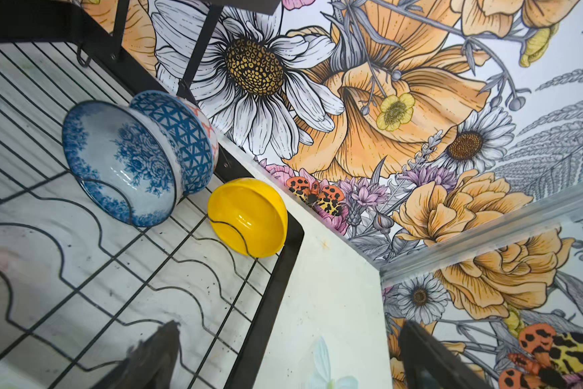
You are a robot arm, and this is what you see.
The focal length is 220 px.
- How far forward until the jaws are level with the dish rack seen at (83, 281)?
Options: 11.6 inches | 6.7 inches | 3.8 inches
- 3.8 inches
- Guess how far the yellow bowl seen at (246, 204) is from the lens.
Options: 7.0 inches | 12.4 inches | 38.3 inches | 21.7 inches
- 12.4 inches
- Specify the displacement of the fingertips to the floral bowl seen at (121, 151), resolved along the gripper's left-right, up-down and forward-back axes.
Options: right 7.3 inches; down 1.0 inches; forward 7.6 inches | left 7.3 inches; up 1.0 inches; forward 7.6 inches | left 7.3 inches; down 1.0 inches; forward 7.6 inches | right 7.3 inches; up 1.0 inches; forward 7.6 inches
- left 7.3 inches; up 1.0 inches; forward 7.6 inches
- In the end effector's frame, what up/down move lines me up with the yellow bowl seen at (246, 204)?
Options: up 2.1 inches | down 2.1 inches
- down 2.1 inches
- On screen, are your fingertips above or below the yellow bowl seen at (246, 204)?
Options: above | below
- below
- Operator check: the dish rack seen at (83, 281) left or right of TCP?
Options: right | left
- left
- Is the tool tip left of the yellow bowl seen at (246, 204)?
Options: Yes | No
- No
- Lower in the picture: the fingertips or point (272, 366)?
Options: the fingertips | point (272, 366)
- point (272, 366)
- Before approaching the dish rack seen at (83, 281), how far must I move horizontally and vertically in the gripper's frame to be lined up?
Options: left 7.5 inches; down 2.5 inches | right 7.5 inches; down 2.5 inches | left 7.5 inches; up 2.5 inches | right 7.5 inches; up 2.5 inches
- left 7.5 inches; down 2.5 inches
